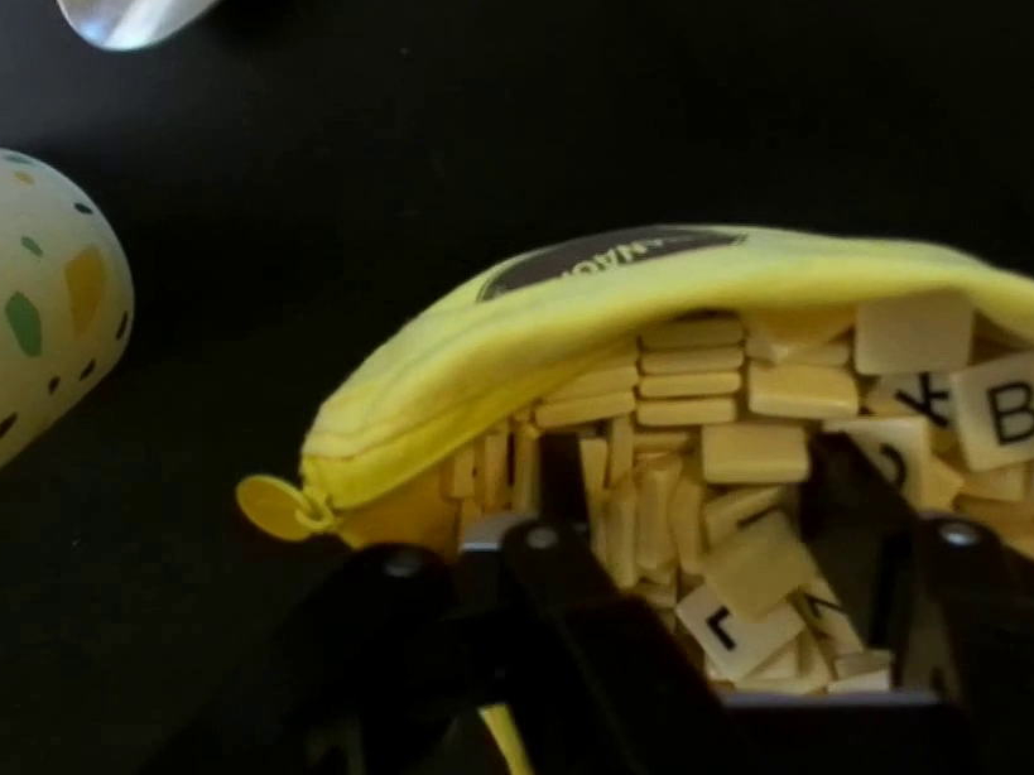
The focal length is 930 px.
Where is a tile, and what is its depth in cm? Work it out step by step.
Position in the image: (914, 331)
Edge pixels: (855, 336), (972, 330)
Size in pixels = √((972 − 855)² + (336 − 330)²) = 117 px
Physical size ≈ 1.8 cm
Distance = focal length × physical size ÷ size in pixels = 930 × 1.8 ÷ 117 = 14.3 cm
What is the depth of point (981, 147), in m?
0.176
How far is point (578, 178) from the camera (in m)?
0.189
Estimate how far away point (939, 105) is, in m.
0.175
